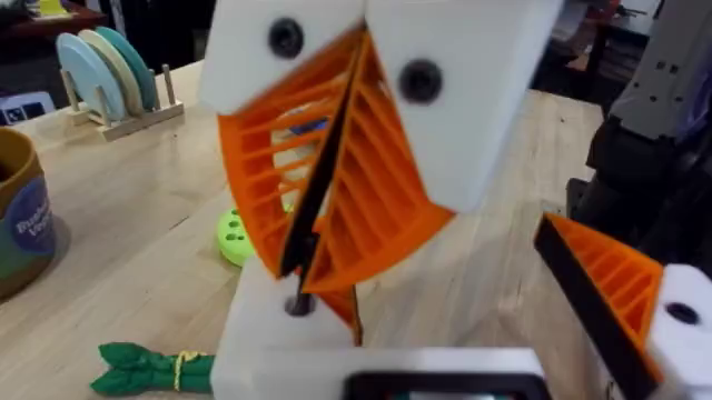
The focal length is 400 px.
how far away is pixel <130, 291> from the camera in this shot
Answer in a sentence.
=> It's about 34.2 cm away.
how far away is pixel <586, 190> from the camera in this shot
Answer in a sentence.
=> It's about 45.5 cm away.
how far away is pixel <175, 67> from the camera in this shot
Answer in a sentence.
=> It's about 242.6 cm away.
how far away is pixel <441, 92> from the camera in this shot
Answer in a sentence.
=> It's about 11.4 cm away.
how far away is pixel <573, 255> from the camera in this shot
Answer in a sentence.
=> It's about 17.3 cm away.
how far away is pixel <71, 165> from the camera in this shot
Answer in a sentence.
=> It's about 48.0 cm away.
So how far is pixel <71, 165> from pixel <183, 303>? Tell me briefly.
=> About 27.1 cm, straight-line.
